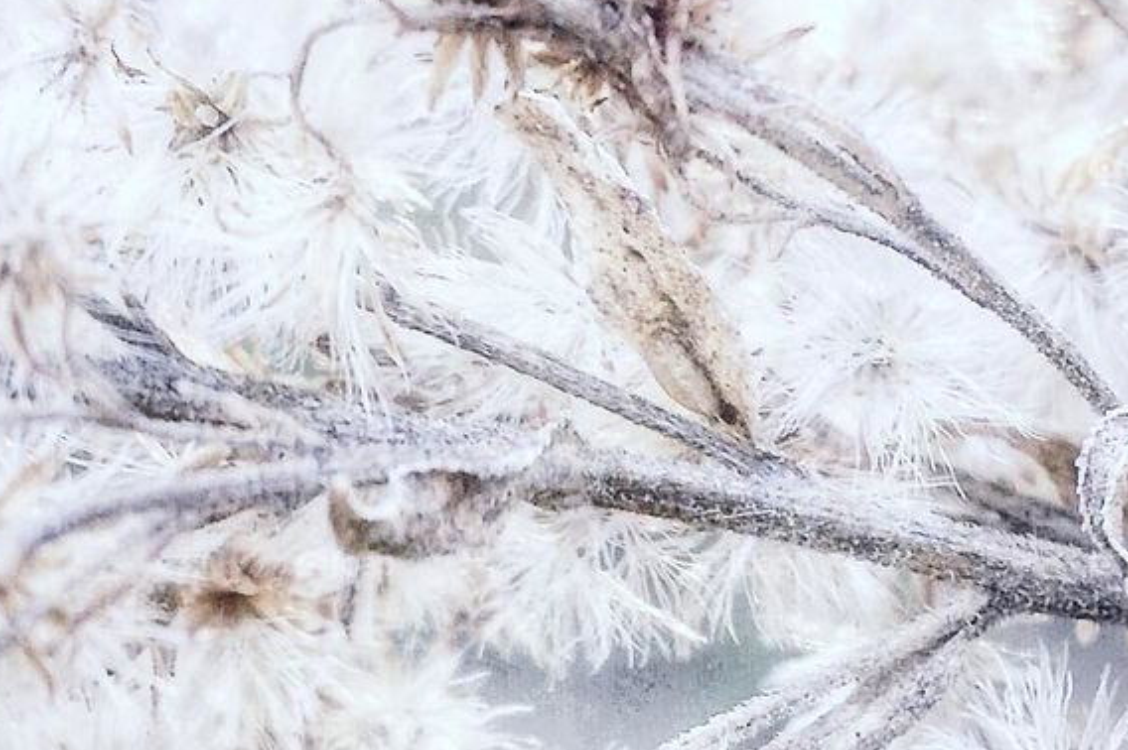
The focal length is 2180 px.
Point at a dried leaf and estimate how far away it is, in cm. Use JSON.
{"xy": [644, 276], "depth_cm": 8.5}
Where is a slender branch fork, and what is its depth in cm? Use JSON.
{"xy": [638, 489], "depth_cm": 8.3}
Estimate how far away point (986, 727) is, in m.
0.094
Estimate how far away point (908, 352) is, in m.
0.096
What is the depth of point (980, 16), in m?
0.105
